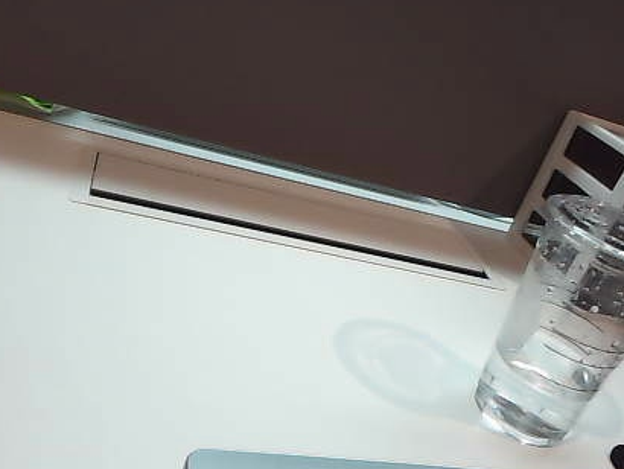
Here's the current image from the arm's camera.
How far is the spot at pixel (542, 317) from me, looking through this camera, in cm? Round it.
Around 41 centimetres.
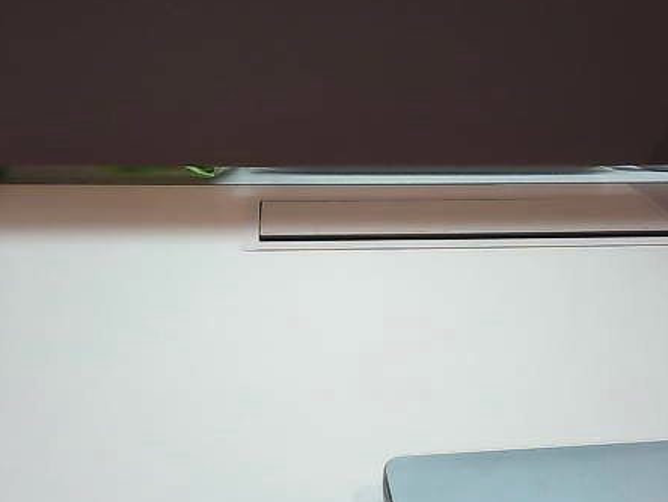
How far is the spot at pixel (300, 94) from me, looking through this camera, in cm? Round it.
Around 64 centimetres.
